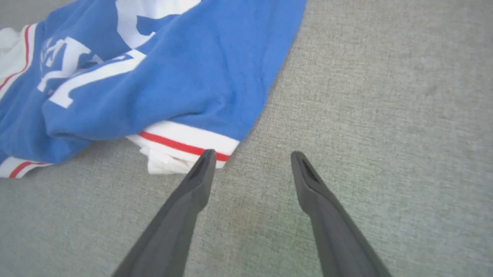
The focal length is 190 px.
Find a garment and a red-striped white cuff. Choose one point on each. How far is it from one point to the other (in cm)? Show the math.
Garment: at (149, 71), depth ≈ 10.9 cm
Red-striped white cuff: at (173, 142), depth ≈ 11.3 cm
Difference across the image ≈ 4.3 cm
Depth difference = 11.3 - 10.9 = 0.4 cm
Straight-line distance = √(difference across the image² + depth difference²) = √(4.3² + 0.4²) = 4.3 cm
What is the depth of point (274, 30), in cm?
13.4
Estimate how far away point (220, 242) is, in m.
0.117
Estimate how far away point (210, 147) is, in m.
0.114
